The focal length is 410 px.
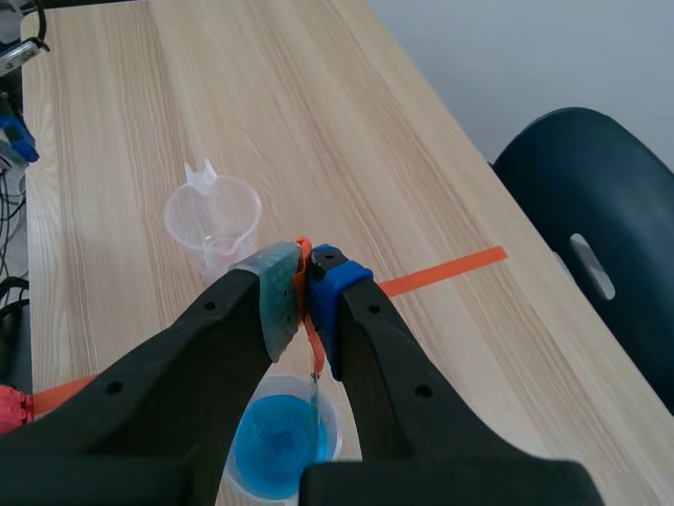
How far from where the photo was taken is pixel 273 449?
36.5cm

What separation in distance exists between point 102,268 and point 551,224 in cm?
62.5

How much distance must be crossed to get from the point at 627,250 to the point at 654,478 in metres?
0.279

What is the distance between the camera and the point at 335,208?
53.5 centimetres

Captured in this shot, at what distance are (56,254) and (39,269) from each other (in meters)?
0.023

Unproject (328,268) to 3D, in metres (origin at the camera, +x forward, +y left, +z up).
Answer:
(0.107, 0.004, -0.005)

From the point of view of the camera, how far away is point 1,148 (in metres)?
0.296

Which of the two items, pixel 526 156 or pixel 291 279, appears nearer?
pixel 291 279

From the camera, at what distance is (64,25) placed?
2.194 ft

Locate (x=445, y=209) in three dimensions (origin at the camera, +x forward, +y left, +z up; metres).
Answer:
(0.552, -0.137, 0.055)

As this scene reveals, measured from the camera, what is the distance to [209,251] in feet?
1.361

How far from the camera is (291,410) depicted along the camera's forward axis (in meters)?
0.375

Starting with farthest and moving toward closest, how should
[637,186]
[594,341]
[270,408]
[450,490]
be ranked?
1. [637,186]
2. [594,341]
3. [270,408]
4. [450,490]

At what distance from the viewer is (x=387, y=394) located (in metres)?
0.067

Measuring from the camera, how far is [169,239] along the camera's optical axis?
1.600ft

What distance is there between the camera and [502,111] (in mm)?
1111

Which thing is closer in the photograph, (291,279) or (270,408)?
(291,279)

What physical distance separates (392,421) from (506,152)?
68.8cm

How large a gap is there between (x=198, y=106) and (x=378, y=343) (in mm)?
616

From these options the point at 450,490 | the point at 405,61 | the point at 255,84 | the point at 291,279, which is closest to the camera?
the point at 450,490

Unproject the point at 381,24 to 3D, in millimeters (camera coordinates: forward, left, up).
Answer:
(760, -71, 420)

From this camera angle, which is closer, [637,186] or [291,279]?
[291,279]

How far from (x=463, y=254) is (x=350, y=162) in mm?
200
